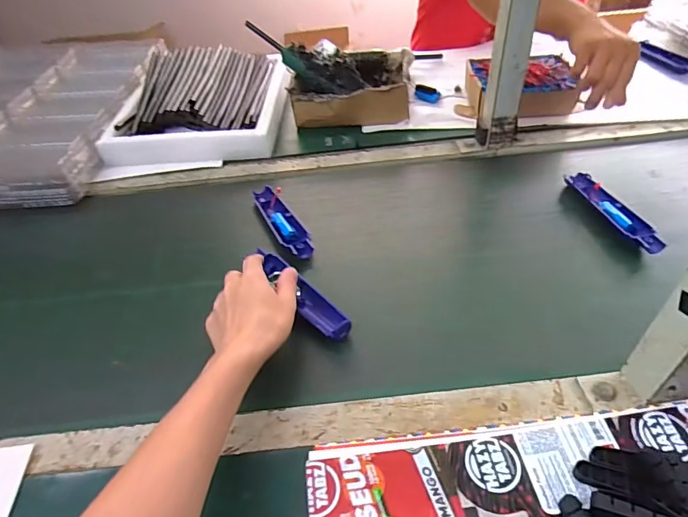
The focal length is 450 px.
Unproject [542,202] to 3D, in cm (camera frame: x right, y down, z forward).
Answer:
(33.1, -9.4, 74.3)

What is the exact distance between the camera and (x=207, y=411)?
1.061 ft

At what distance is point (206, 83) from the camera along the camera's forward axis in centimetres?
86.7

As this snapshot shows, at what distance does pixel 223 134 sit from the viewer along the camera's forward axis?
72.1 cm

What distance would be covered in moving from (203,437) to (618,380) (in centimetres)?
36.6

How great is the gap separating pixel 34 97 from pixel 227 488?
0.875 meters

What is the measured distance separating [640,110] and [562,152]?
1.091ft

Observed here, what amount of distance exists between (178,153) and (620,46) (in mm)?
670

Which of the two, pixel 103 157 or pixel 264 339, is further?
pixel 103 157

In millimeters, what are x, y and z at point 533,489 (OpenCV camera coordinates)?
(146, 178, 345)

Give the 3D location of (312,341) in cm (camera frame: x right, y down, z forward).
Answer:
(-3.5, 9.3, 49.8)

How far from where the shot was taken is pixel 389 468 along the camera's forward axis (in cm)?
35.9

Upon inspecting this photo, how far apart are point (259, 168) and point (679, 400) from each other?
23.97 inches

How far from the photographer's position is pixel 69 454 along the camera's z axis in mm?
400

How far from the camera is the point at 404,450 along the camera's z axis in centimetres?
36.8

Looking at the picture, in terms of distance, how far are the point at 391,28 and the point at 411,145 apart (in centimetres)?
177.9

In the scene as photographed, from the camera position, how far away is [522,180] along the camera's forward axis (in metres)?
0.739

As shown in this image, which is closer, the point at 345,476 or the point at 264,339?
the point at 345,476

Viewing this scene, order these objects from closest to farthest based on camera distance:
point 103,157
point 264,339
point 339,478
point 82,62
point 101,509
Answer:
point 101,509 < point 339,478 < point 264,339 < point 103,157 < point 82,62

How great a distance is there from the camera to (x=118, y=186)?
2.314ft

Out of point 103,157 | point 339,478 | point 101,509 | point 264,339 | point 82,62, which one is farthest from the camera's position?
point 82,62

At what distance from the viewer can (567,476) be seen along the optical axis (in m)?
0.349

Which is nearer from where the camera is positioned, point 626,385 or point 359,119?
point 626,385
